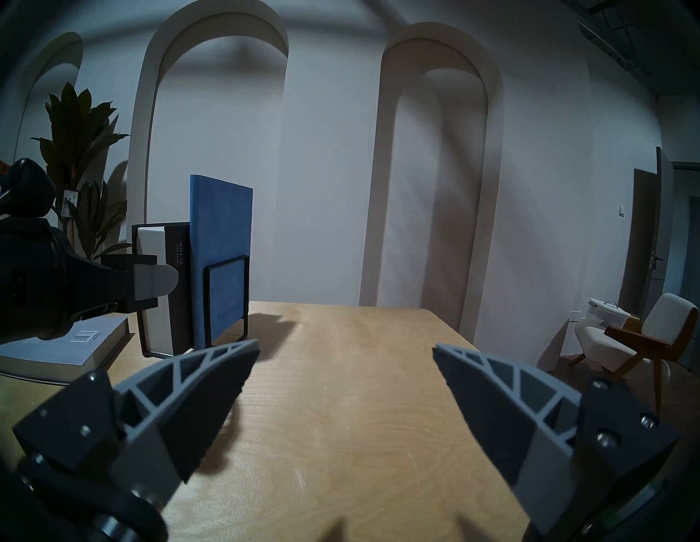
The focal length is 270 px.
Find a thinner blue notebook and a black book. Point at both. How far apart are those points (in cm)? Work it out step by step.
Thinner blue notebook: pixel (219, 204), depth ≈ 32.6 cm
Black book: pixel (166, 324), depth ≈ 27.5 cm
Difference in the image plane ≈ 14.9 cm
Depth difference = 32.6 - 27.5 = 5.1 cm
Distance = √(difference in the image plane² + depth difference²) = √(14.9² + 5.1²) = 15.7 cm
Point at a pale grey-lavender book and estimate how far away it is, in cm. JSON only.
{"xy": [93, 341], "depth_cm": 29.7}
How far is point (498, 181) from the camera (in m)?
1.508
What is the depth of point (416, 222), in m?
1.684
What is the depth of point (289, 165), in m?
1.346
